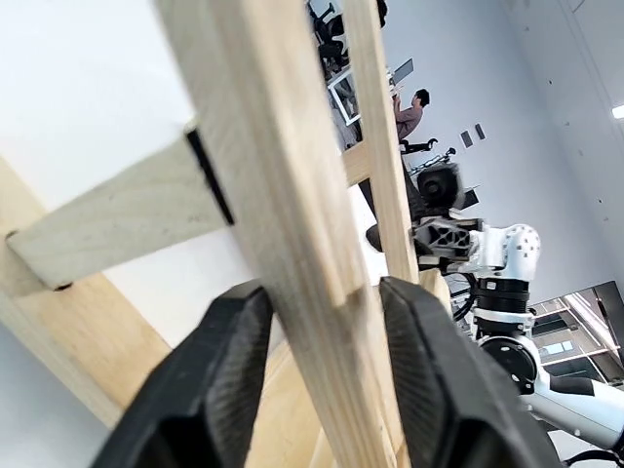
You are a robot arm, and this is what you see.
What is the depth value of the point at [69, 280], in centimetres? 11.3
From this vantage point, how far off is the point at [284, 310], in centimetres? 8.7
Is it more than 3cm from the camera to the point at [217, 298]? yes
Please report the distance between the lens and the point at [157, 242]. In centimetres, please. 9.7
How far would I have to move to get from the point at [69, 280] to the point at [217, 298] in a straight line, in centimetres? 7.7
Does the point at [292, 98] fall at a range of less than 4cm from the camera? no
